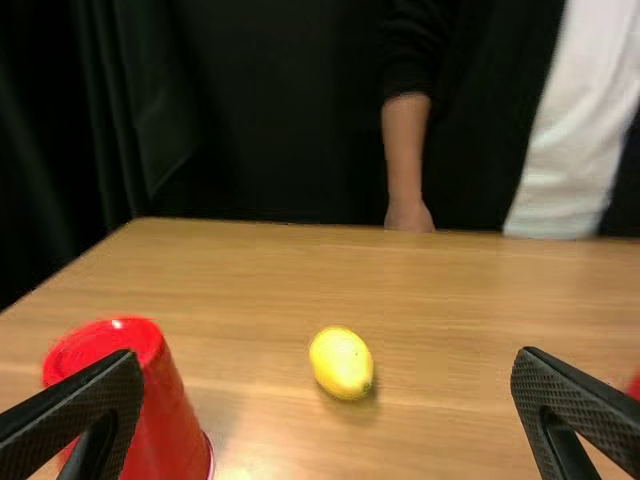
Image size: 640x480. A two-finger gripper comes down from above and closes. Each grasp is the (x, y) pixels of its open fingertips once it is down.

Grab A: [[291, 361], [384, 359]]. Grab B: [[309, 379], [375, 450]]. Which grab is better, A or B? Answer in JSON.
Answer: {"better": "A", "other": "finger_hits_object"}

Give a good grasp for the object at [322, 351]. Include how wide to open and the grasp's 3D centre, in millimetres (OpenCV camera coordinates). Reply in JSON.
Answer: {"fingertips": [[301, 372], [379, 374]], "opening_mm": 66, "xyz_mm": [15, 116, 334]}

